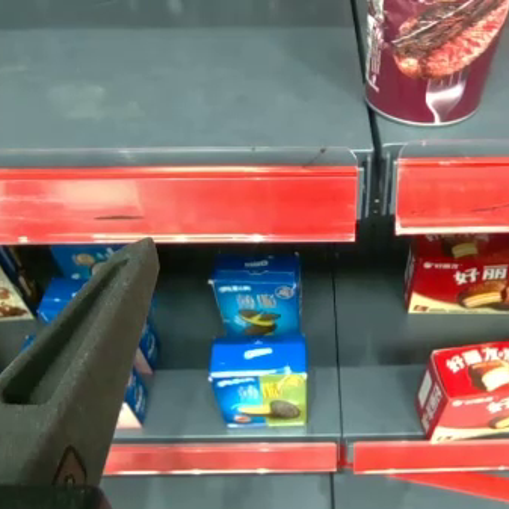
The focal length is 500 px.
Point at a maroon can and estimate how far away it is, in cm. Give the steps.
Location: (432, 37)
Endpoints: (367, 62), (490, 62)
Size in the image = 490 - 367 = 123 px
Physical size: about 6.5 cm
Depth = focal length * physical size / size in the image = 500 * 6.5 / 123 = 26.4 cm
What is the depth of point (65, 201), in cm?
26.9
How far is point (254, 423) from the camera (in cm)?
55.5
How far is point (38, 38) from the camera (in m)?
0.327
